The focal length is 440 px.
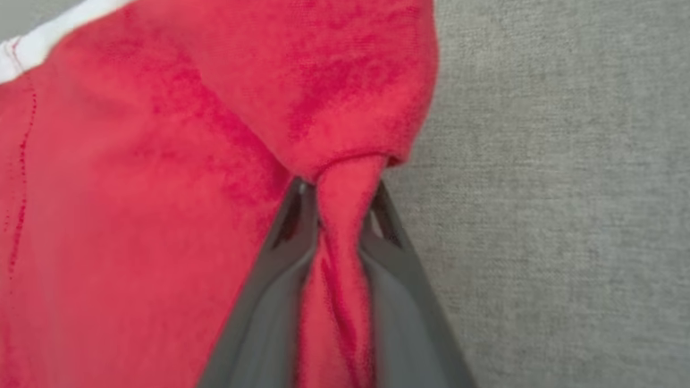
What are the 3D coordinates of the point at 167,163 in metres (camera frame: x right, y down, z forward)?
(-0.046, -0.008, 0.113)

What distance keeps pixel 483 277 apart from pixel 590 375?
0.036 metres

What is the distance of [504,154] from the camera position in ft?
0.490

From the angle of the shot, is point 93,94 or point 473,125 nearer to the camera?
point 93,94

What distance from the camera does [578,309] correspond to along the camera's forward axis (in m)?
0.131

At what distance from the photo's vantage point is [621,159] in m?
0.137

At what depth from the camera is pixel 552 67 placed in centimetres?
15.2

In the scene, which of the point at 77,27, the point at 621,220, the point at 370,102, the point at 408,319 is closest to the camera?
the point at 408,319

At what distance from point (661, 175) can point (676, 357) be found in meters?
0.049

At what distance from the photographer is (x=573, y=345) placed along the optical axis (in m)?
0.129

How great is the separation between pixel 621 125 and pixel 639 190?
2.1 centimetres

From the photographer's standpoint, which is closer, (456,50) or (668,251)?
(668,251)

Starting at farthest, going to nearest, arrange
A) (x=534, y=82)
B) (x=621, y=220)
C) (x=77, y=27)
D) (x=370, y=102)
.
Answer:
(x=534, y=82), (x=621, y=220), (x=77, y=27), (x=370, y=102)

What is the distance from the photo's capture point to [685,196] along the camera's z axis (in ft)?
0.421

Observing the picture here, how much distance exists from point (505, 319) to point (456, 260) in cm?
2.1

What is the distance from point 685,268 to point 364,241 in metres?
0.099

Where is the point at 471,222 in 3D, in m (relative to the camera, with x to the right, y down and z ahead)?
(0.041, 0.009, 0.147)

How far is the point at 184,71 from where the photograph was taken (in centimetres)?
10.9

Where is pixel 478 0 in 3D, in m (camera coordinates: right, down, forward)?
(0.053, -0.076, 0.171)

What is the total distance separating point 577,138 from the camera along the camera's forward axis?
143 millimetres

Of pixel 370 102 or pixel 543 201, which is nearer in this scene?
pixel 370 102

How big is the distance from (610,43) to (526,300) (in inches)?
3.53

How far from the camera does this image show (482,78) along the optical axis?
160mm
